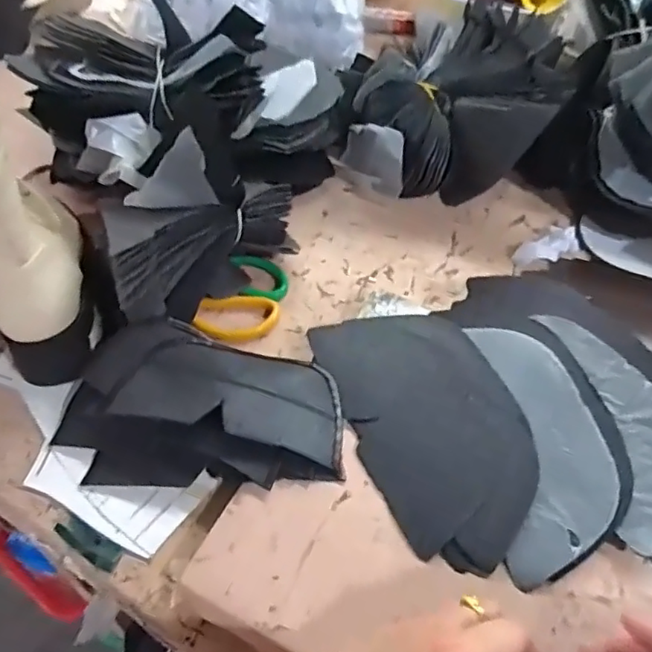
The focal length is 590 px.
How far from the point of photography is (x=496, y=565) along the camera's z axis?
1.260 feet

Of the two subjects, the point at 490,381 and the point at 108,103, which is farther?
the point at 108,103

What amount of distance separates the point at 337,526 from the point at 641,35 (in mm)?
545

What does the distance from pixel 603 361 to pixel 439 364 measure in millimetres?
122

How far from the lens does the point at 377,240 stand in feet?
2.04

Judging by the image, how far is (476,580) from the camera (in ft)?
1.25

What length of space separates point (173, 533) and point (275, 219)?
29.5 centimetres

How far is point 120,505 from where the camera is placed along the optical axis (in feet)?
1.42

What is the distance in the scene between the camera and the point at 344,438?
0.44m

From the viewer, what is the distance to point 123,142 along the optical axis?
0.55 metres

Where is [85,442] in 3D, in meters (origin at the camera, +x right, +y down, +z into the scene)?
(-0.190, 0.092, 0.468)

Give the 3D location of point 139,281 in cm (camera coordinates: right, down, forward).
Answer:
(-14.7, -3.5, 46.8)

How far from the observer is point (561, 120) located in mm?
622

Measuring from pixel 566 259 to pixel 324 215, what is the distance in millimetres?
256

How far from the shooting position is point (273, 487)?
420 mm

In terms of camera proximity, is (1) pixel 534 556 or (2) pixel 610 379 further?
(2) pixel 610 379

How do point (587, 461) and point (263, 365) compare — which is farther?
point (263, 365)

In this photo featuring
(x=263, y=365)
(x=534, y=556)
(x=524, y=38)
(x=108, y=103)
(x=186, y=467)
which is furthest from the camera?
(x=524, y=38)

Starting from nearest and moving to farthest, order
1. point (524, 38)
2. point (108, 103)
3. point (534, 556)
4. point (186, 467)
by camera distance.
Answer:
point (534, 556)
point (186, 467)
point (108, 103)
point (524, 38)

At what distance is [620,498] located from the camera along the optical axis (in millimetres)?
395

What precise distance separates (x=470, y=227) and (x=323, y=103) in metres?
0.20

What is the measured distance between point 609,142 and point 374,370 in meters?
0.35

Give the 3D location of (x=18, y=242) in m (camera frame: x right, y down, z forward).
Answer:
(-0.220, -0.060, 0.426)
